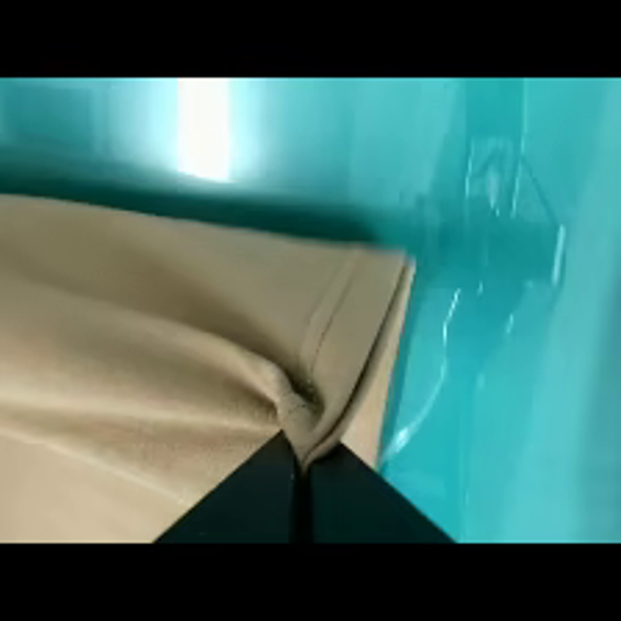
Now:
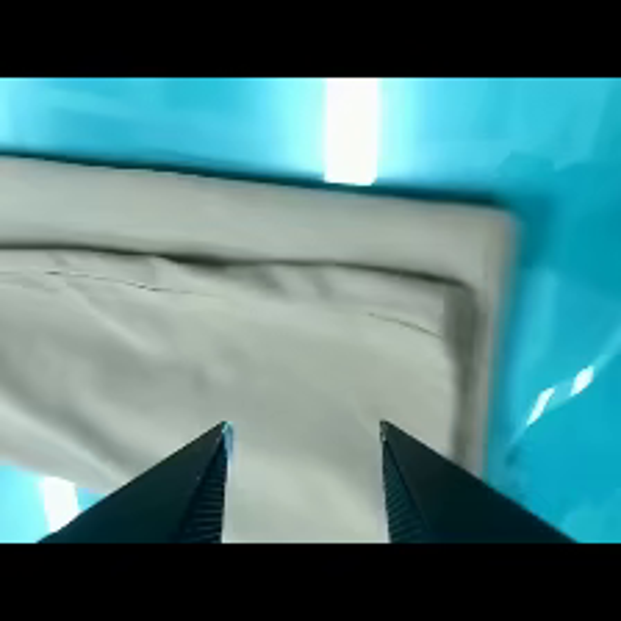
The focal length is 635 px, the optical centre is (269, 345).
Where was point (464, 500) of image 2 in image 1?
on the gripper
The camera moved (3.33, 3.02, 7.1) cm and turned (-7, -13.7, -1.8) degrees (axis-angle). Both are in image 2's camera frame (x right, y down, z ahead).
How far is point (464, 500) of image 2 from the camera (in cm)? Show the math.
Match in image 1: it moves with the camera, so can't triangulate
Depth ≈ 11.8 cm
